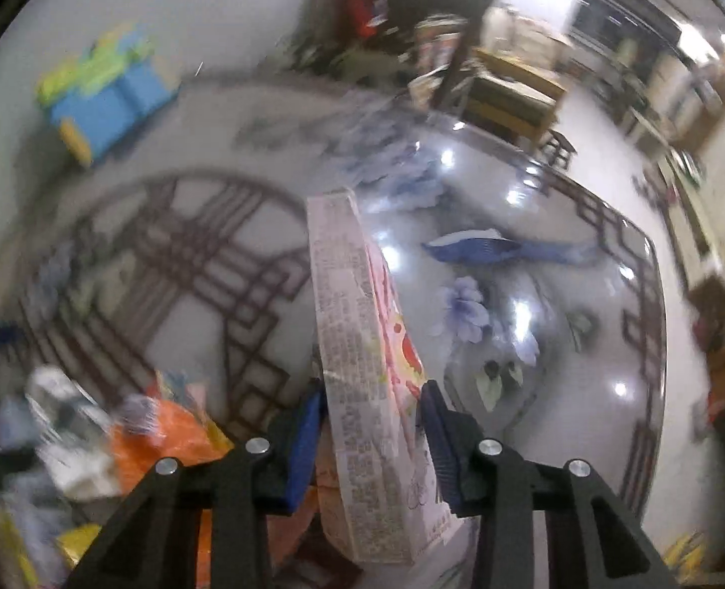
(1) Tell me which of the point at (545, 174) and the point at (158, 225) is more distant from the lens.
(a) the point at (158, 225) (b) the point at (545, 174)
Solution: (b) the point at (545, 174)
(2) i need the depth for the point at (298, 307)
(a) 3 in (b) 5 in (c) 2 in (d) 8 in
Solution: (d) 8 in
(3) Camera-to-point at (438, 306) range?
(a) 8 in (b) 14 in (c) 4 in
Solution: (a) 8 in
